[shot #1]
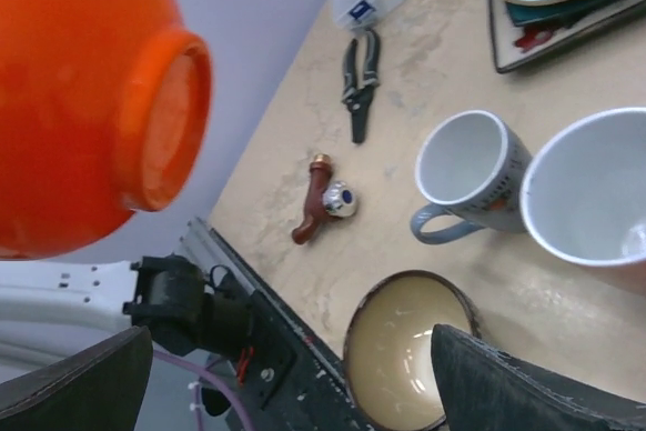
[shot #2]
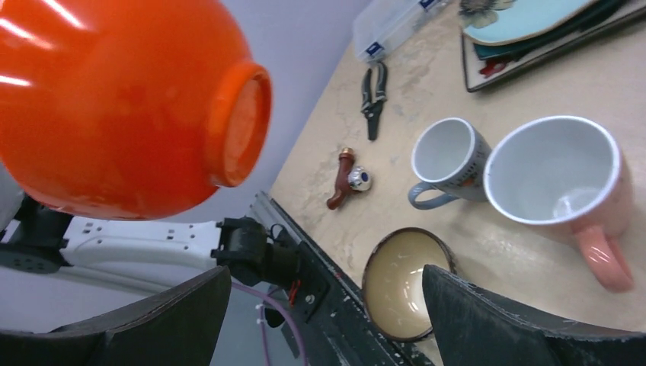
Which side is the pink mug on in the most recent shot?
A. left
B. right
B. right
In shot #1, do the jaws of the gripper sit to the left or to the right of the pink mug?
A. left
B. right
A. left
